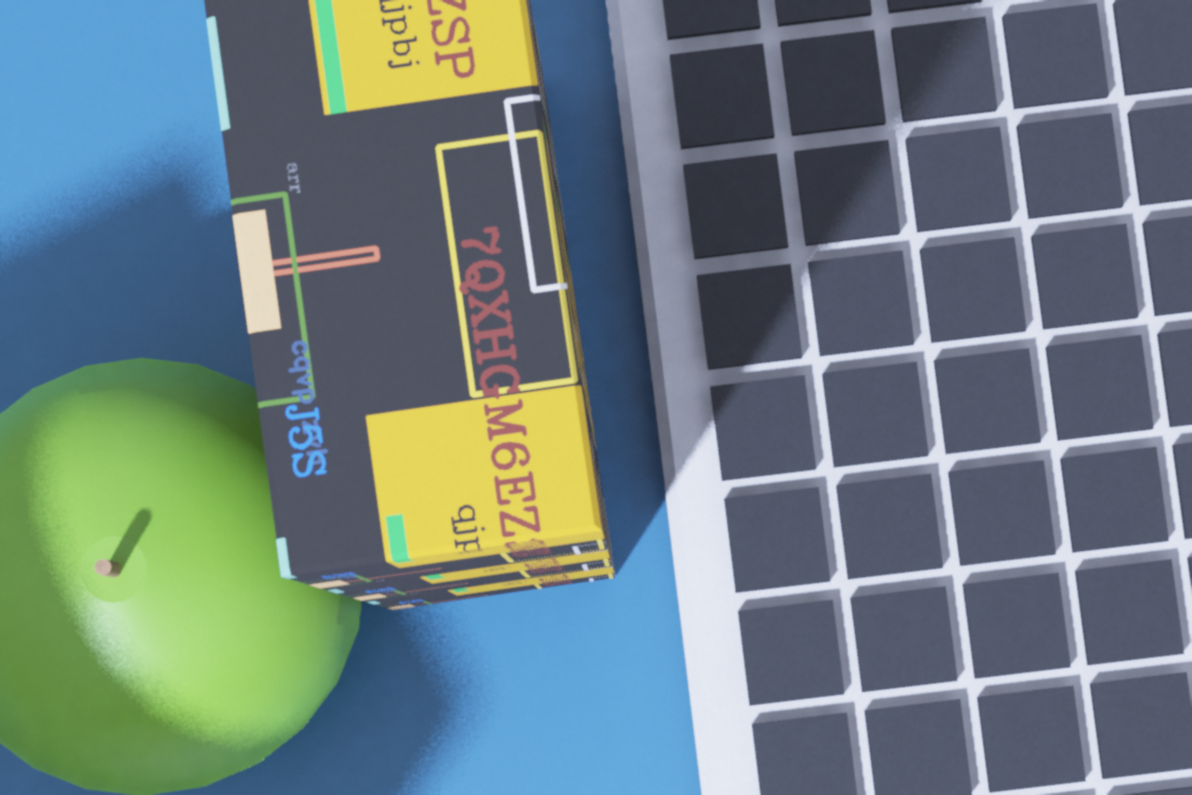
Input: So how far away from us is the box at (408, 297) in this picture? [centimeters] Return JSON.
Output: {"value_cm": 39.4}
Input: So how far away from us is the spot at (757, 228) in this picture? [centimeters] Return JSON.
Output: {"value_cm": 55.4}
Input: So how far away from us is the spot at (1061, 511) in this picture? [centimeters] Return JSON.
Output: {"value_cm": 55.2}
Input: So how far away from us is the spot at (1135, 253) in this picture? [centimeters] Return JSON.
Output: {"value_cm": 55.6}
Input: So how far away from us is the spot at (392, 114) in this picture? [centimeters] Return JSON.
Output: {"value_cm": 39.6}
Input: So how far away from us is the spot at (382, 484) in this picture? [centimeters] Return JSON.
Output: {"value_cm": 39.2}
Input: From this vantage point, how far off is the spot at (315, 197)? [centimeters] Return JSON.
Output: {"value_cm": 39.5}
Input: How far away does the spot at (245, 400) sit from the point where this was shot? [centimeters] Return JSON.
Output: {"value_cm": 52.4}
